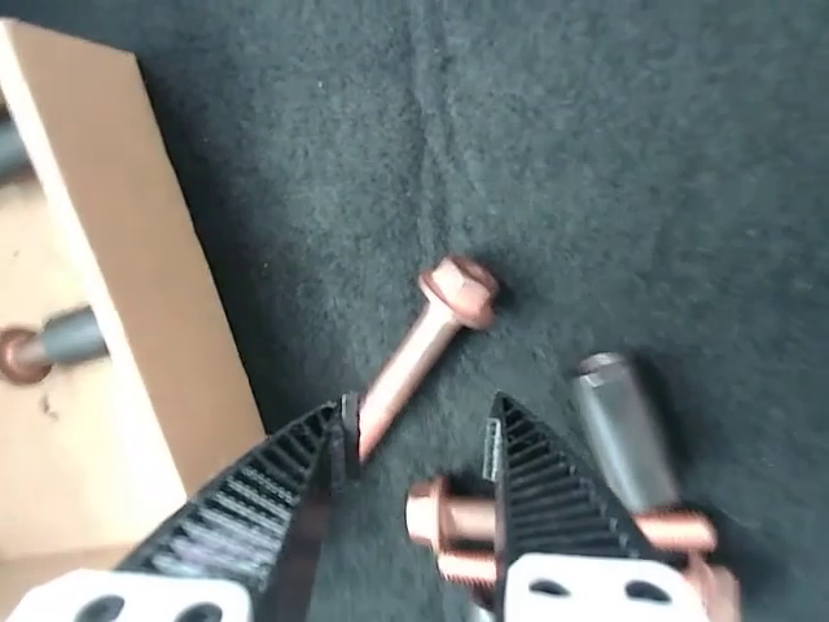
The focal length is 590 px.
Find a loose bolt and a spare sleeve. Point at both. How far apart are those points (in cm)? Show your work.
Loose bolt: pixel (434, 340), depth ≈ 15.0 cm
Spare sleeve: pixel (619, 421), depth ≈ 14.0 cm
Difference across the image ≈ 4.7 cm
Depth difference = 15.0 − 14.0 = 1.0 cm
Total distance = √(difference across the image² + depth difference²) = √(4.7² + 1.0²) = 4.8 cm
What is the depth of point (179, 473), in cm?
15.1
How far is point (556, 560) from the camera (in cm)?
7.9
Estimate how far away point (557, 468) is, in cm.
10.3
